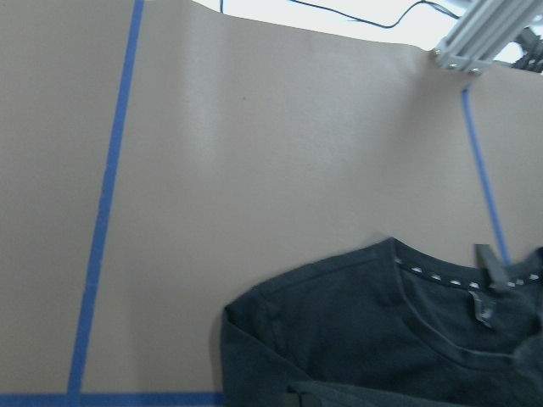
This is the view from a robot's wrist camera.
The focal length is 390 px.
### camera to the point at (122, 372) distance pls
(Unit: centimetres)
29.6 centimetres

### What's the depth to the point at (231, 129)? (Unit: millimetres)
401 millimetres

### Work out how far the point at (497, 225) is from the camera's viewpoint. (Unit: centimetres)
42.6 centimetres

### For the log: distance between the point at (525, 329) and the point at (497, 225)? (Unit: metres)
0.109 metres

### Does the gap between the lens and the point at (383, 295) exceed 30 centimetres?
yes

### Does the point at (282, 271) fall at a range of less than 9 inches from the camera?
no

